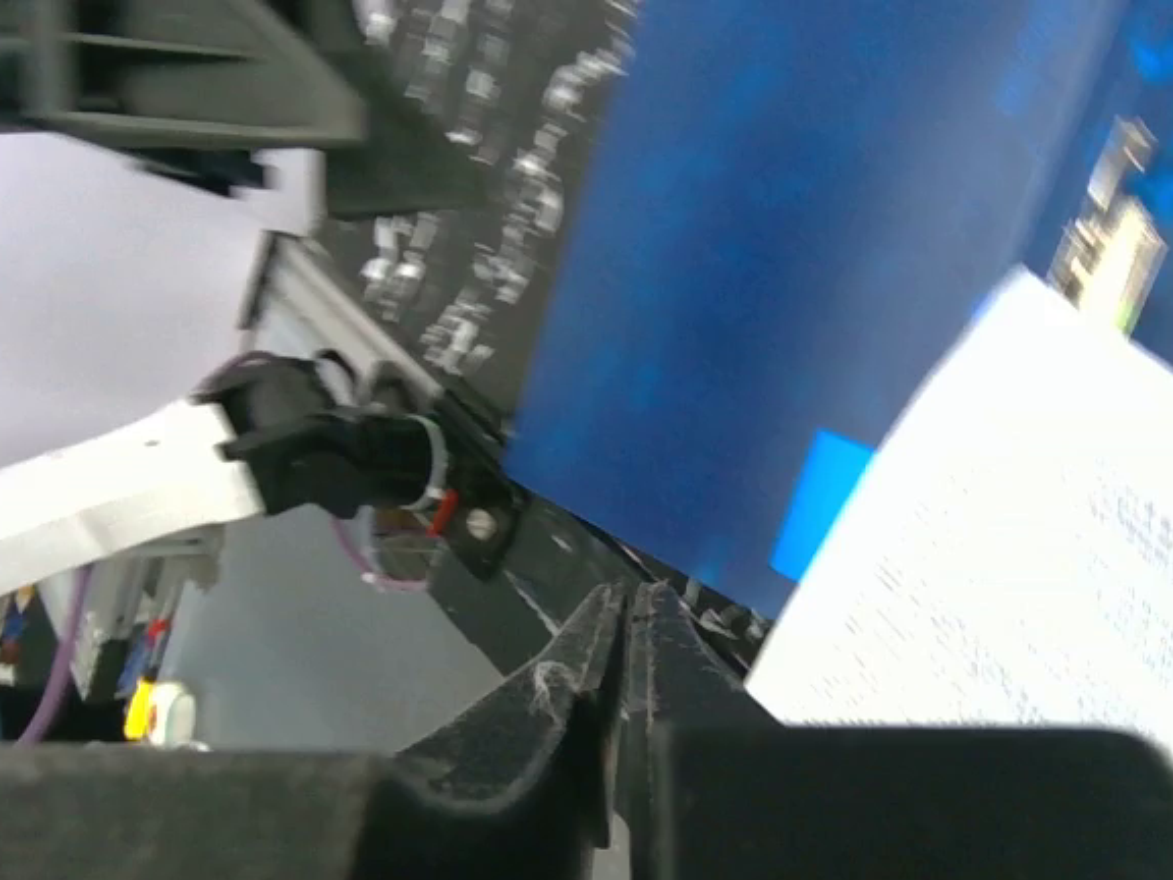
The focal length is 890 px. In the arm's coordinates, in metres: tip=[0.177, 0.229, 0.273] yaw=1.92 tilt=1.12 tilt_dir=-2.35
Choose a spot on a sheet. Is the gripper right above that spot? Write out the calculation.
Sheet: pixel (1086, 569)
Where the gripper would land: (1076, 577)
Error right in the picture ≈ 0.004 m
Error up in the picture ≈ 0.003 m
Picture right, in the arm's axes = (cos(yaw), sin(yaw)) = (cos(1.92), sin(1.92)) = (-0.342, 0.940)
Picture up, in the arm's axes = (-sin(yaw), cos(yaw)) = (-0.940, -0.342)
Move = error right × picture right + error up × picture up = 0.004 × (-0.342, 0.940) + 0.003 × (-0.940, -0.342) = (-0.004, 0.003) m
New position = tip + move = (0.177, 0.229) + (-0.004, 0.003) = (0.173, 0.232) m
Length of the move = √((-0.004)² + 0.003²) = 0.005 m
Lined up (within 0.02 m)? 0.005 < 0.02, so yes
